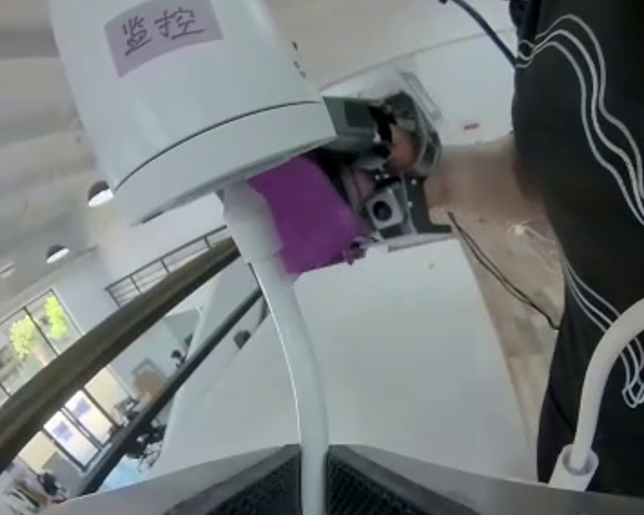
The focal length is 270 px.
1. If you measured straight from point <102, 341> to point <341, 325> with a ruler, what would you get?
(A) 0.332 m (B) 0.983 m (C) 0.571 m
C
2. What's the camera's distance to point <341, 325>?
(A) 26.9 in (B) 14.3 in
A
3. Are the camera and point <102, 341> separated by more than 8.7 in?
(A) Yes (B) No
A
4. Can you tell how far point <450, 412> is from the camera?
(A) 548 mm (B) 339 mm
B
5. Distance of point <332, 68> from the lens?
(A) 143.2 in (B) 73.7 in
A
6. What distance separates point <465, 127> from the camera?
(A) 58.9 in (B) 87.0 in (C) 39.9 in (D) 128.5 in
D
